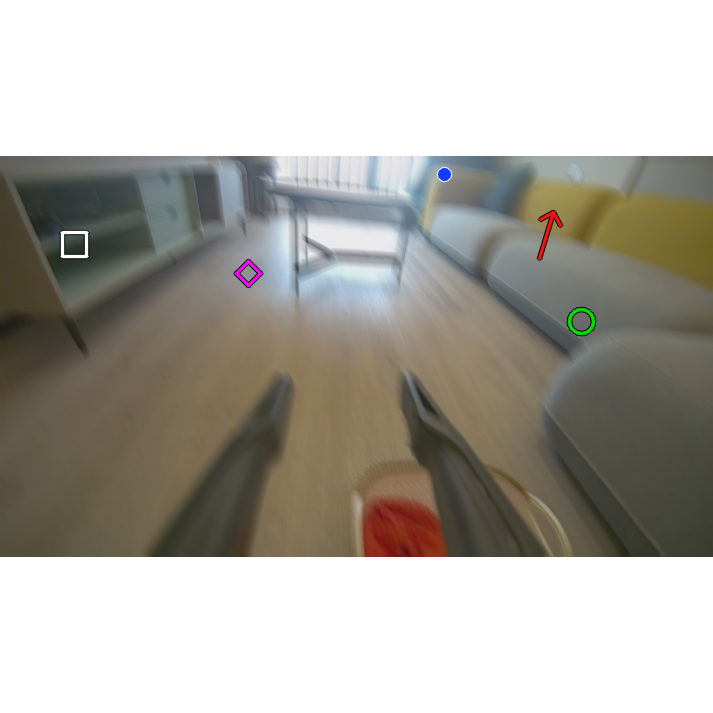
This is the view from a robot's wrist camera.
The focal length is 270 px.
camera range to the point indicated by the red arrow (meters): 1.825
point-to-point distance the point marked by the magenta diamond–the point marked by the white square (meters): 0.742
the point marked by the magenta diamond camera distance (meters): 1.568
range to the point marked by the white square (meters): 1.114
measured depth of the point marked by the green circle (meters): 1.021
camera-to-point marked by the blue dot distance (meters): 2.486
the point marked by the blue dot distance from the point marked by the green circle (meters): 2.100
